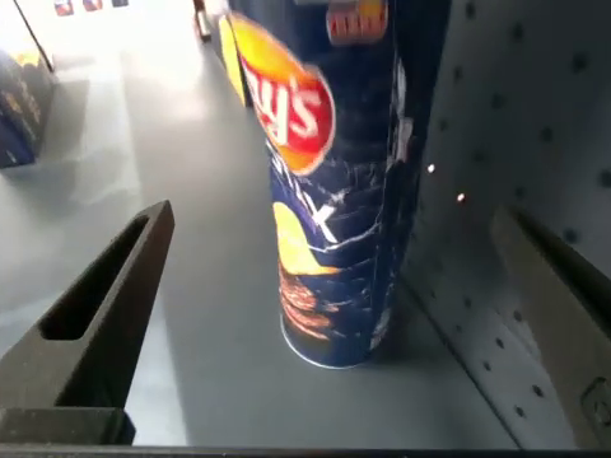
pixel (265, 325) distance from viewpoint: 11 inches
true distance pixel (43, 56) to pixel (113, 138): 7 inches
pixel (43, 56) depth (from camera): 19 inches
